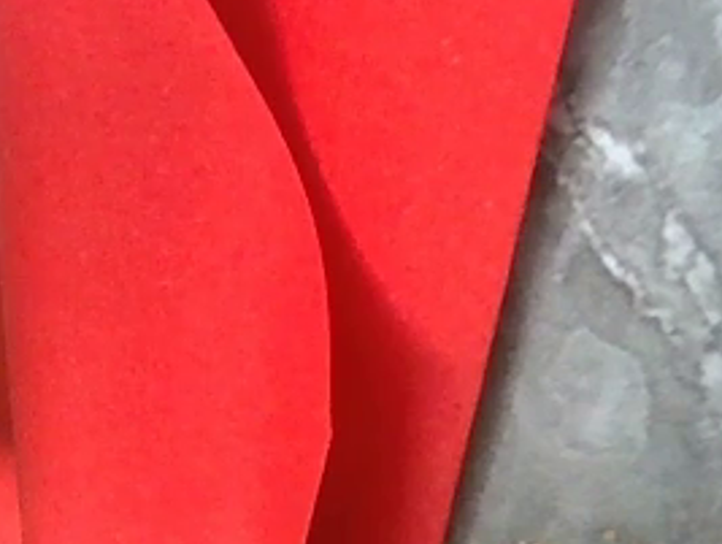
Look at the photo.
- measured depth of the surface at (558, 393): 80 millimetres
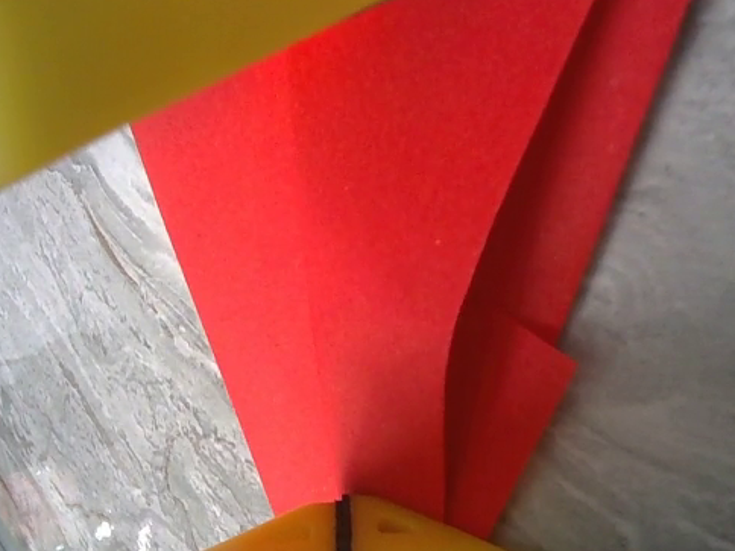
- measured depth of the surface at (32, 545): 241 millimetres
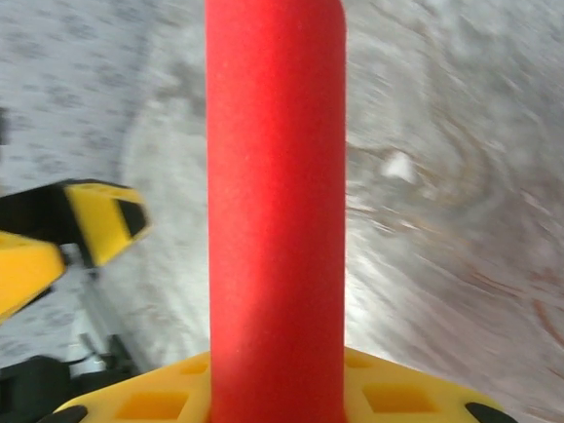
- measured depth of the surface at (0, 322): 173 millimetres
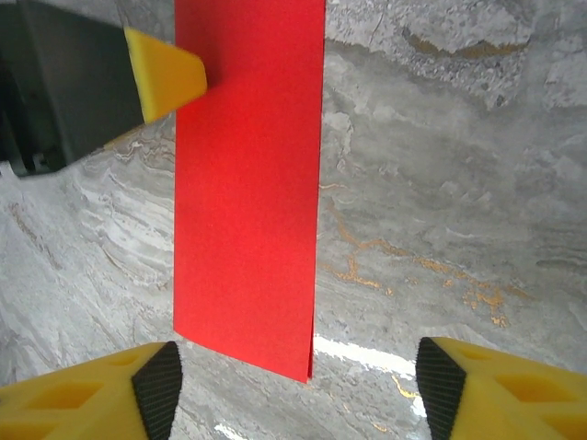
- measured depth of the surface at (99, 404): 62 millimetres
